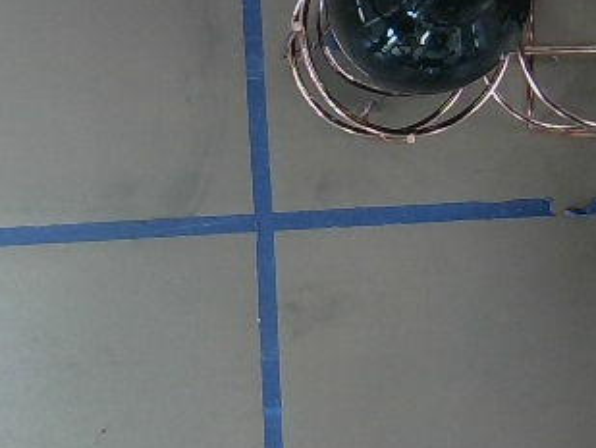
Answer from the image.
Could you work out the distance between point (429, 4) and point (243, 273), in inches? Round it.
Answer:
9 in
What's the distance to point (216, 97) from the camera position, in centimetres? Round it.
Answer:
47 cm
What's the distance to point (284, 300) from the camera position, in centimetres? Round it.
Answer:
48 cm
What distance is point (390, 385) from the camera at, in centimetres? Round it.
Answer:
49 cm
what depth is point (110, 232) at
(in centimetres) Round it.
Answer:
47 cm
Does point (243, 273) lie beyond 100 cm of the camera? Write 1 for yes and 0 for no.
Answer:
0
